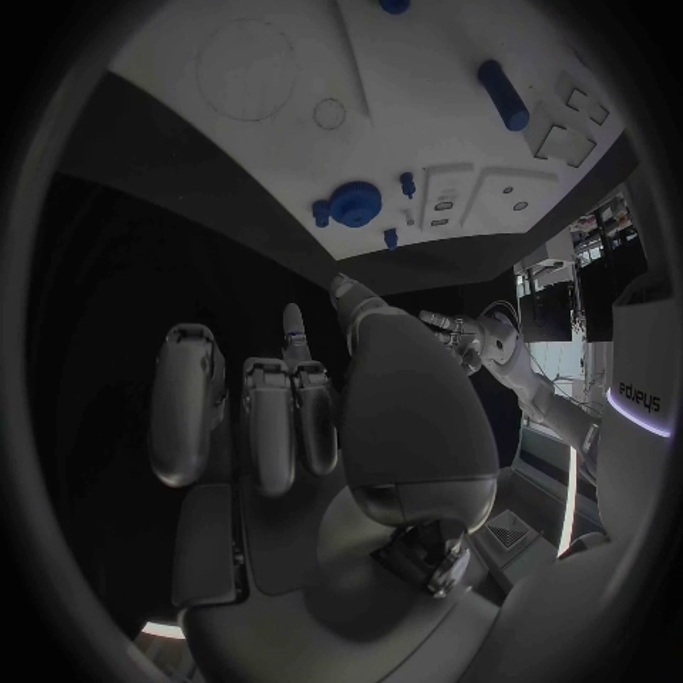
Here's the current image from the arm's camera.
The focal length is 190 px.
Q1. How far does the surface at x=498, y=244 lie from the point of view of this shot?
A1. approx. 0.299 meters

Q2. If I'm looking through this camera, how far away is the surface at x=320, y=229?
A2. approx. 0.257 meters

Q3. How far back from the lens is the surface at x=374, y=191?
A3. approx. 0.180 meters

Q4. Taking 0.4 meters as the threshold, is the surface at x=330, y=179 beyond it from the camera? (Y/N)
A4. N

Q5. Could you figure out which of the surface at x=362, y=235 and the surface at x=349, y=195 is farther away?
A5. the surface at x=362, y=235

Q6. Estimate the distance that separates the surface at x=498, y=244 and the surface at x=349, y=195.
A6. approx. 0.357 meters

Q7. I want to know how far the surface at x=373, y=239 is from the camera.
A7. approx. 0.301 meters

